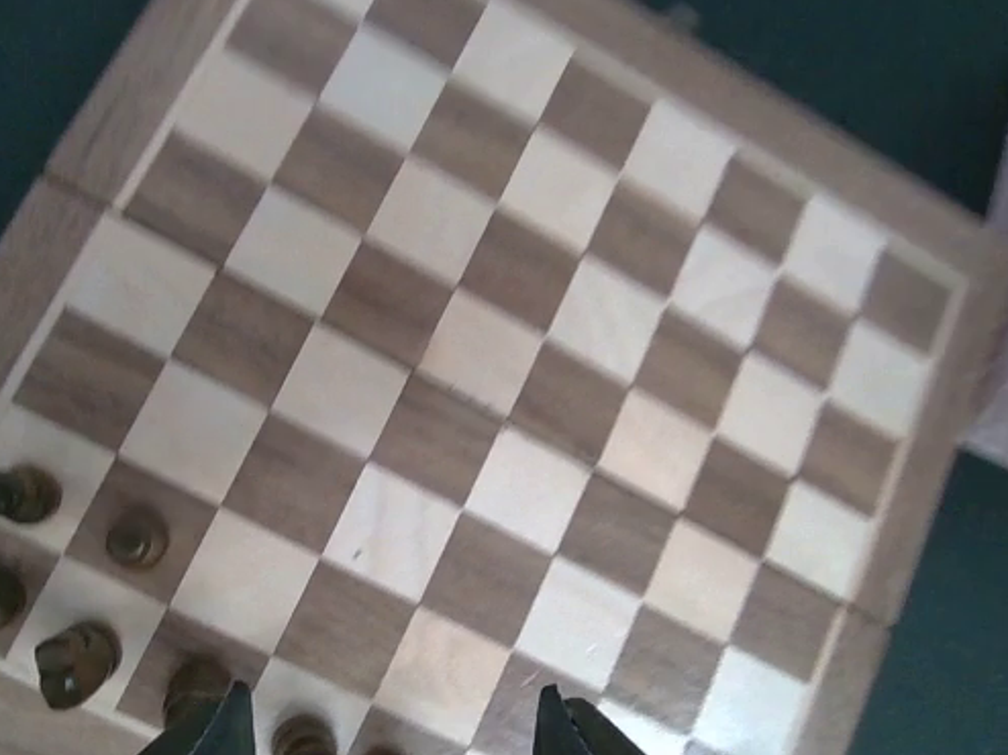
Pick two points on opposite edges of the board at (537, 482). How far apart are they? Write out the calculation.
Real span ≈ 28.7 cm
Edges: (1, 244), (887, 638)
Span in the image = √((887 - 1)² + (638 - 244)²) = 970 px
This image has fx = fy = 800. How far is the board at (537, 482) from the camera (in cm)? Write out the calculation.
Depth = focal length × real span / span in the image = 800 × 28.7 / 970 = 23.7 cm
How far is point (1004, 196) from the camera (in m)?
0.30
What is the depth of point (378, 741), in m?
0.22
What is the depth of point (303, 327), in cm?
22.5
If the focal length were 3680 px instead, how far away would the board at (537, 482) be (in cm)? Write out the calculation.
Depth = focal length × real span / span in the image = 3680 × 28.7 / 970 = 108.9 cm
